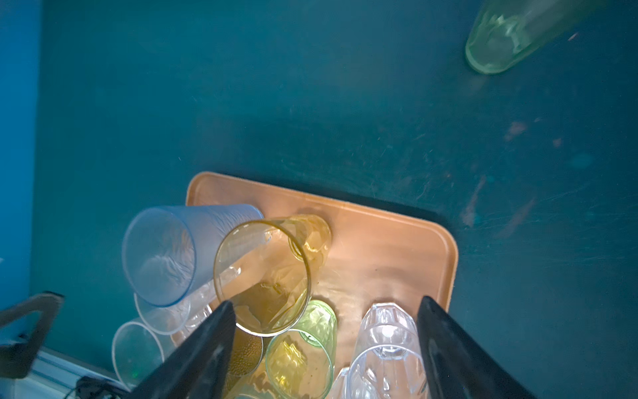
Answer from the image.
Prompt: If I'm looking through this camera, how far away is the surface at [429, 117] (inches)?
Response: 10.8 inches, roughly.

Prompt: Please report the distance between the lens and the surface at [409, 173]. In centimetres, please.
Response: Depth: 28.0 centimetres.

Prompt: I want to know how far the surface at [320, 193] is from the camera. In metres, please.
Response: Around 0.308 metres.

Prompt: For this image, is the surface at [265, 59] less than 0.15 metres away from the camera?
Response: No.

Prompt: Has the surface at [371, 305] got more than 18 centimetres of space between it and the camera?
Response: Yes.

